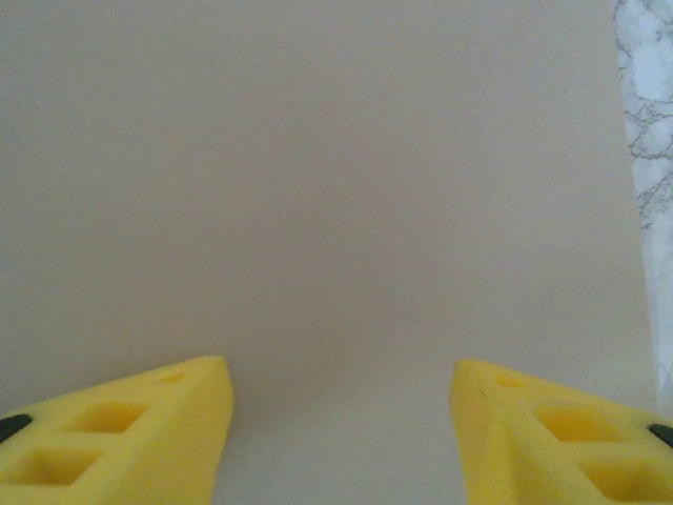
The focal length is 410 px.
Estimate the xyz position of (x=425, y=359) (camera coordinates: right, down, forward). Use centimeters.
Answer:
(2.5, 3.1, 11.6)

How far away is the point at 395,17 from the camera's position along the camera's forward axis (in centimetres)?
11.1

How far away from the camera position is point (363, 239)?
0.107m

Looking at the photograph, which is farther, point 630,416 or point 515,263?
point 515,263

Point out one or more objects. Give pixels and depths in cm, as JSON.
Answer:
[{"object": "folder panel", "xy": [337, 210], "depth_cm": 10.4}]

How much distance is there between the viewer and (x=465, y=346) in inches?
4.82

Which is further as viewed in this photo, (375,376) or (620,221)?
(620,221)

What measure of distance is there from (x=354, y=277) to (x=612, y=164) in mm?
115

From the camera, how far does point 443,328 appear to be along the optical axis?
118 mm

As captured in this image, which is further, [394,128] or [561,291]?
[561,291]

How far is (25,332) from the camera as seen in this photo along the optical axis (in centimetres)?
7.7

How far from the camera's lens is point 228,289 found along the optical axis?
0.093 metres

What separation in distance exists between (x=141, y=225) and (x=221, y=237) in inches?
0.65

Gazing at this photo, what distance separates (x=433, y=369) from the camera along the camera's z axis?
0.117 metres

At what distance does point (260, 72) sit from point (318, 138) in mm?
20

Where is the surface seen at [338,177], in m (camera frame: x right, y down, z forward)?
(0.001, -0.019, 0.104)

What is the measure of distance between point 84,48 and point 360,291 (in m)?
0.080

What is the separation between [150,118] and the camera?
0.086 metres
